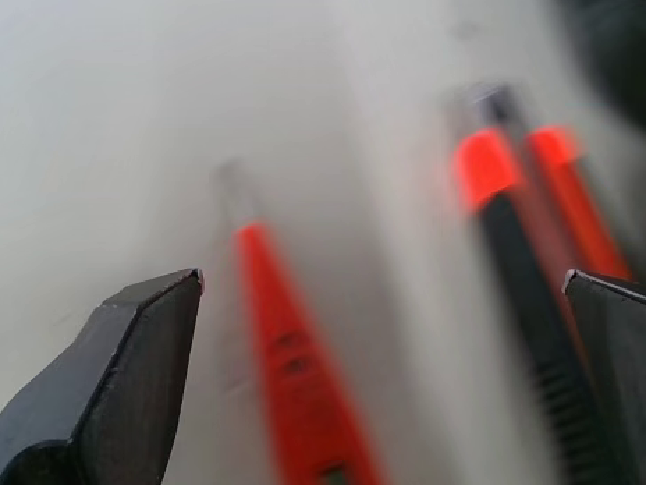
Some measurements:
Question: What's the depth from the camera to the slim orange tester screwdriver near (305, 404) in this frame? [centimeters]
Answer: Roughly 9.7 centimeters.

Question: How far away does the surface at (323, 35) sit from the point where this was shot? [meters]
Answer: Roughly 0.146 meters.

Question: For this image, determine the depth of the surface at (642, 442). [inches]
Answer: Roughly 3.0 inches.

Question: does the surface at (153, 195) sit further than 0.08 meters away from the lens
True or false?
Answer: True.

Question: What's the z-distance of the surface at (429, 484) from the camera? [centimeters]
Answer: Roughly 10.3 centimeters.

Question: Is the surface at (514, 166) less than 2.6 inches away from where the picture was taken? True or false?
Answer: False.

